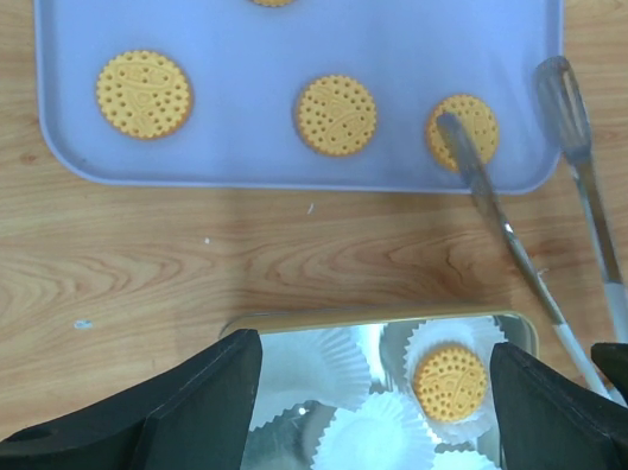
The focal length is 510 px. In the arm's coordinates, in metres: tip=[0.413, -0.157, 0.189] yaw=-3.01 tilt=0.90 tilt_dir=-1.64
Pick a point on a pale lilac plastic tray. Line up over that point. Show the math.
Pale lilac plastic tray: pixel (427, 45)
Where the gripper would land: (316, 316)
Gap right in the image ≈ 0.072 m
Gap up in the image ≈ 0.170 m
Image right, in the arm's axes = (cos(yaw), sin(yaw)) = (cos(-3.01), sin(-3.01)) = (-0.991, -0.131)
Image up, in the arm's axes = (-sin(yaw), cos(yaw)) = (0.131, -0.991)
Move = gap right · image right + gap up · image up = 0.072 · (-0.991, -0.131) + 0.170 · (0.131, -0.991) = (-0.049, -0.178) m
New position = tip + move = (0.413, -0.157) + (-0.049, -0.178) = (0.364, -0.335) m
Distance to move = √((-0.049)² + (-0.178)²) = 0.185 m
Lined up before moving (within 0.02 m)? 0.185 ≥ 0.02, so no
